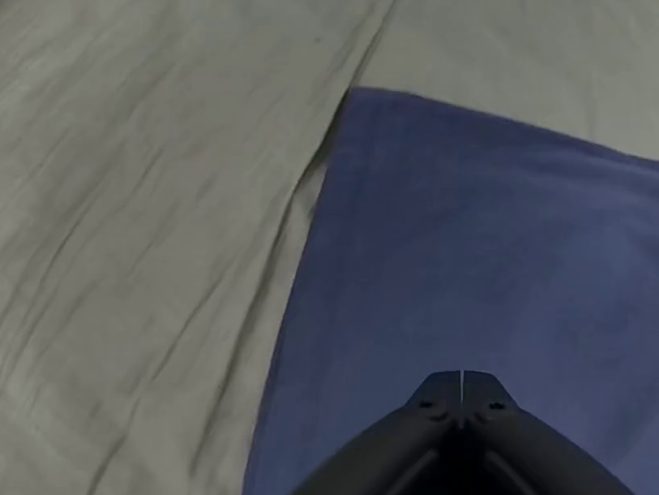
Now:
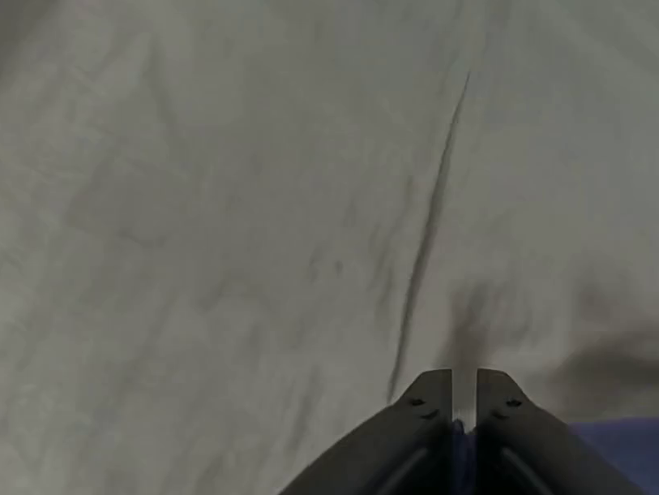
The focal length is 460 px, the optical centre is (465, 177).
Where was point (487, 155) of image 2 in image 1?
[432, 4]
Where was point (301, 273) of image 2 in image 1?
[297, 47]
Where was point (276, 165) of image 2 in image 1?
out of view
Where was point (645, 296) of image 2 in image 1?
[541, 90]
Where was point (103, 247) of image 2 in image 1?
[147, 33]
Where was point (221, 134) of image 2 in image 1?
out of view
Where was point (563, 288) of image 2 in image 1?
[480, 74]
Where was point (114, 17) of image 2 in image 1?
out of view
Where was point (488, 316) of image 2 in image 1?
[425, 81]
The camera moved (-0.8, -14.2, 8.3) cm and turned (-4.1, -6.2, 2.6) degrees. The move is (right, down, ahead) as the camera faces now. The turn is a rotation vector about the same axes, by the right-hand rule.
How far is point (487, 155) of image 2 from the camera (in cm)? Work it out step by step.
Match in image 1: (432, 4)
Lens distortion: too large to triangulate
Depth by eye ≈ 24.0 cm
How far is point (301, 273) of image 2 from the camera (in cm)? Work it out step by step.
Match in image 1: (297, 47)
Lens distortion: too large to triangulate
Depth by eye ≈ 19.7 cm
